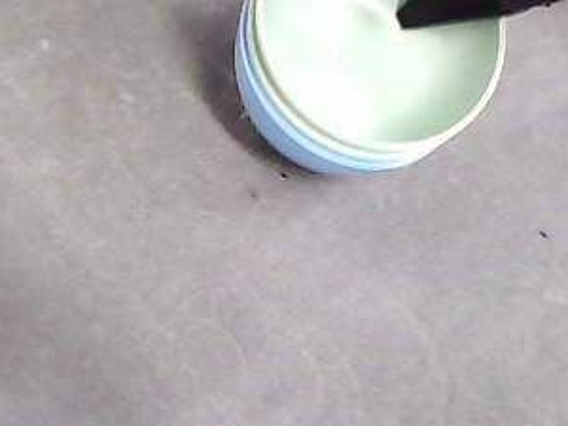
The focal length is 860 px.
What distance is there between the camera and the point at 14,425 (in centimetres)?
42.8

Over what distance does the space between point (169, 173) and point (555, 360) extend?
10.06 inches

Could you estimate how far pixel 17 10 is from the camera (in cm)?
55.8

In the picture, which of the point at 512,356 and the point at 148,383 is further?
the point at 512,356

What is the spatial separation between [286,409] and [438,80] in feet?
0.697

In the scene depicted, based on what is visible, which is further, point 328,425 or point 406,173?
point 406,173

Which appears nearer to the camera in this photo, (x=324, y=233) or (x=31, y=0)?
(x=324, y=233)

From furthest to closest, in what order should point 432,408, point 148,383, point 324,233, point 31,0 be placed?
point 31,0
point 324,233
point 432,408
point 148,383

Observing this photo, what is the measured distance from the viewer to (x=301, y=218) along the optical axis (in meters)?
0.530

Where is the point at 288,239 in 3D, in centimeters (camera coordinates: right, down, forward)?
(0.3, 1.6, 52.1)

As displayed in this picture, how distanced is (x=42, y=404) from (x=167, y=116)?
0.201 metres

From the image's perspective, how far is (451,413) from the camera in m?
0.491

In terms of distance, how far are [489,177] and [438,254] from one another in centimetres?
7.2

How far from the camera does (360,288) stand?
51.6 cm

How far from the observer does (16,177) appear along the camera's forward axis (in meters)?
0.498

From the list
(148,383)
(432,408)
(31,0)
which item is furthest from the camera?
(31,0)

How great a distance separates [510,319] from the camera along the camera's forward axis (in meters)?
0.531

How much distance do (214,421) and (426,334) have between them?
0.140m

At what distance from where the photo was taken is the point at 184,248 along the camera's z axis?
1.644 ft

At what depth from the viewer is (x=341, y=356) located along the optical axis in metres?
0.492

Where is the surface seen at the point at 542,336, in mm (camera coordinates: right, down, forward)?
(154, 75, 531)

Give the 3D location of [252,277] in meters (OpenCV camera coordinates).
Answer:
(-0.018, 0.038, 0.503)

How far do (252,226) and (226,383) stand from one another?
0.101 metres
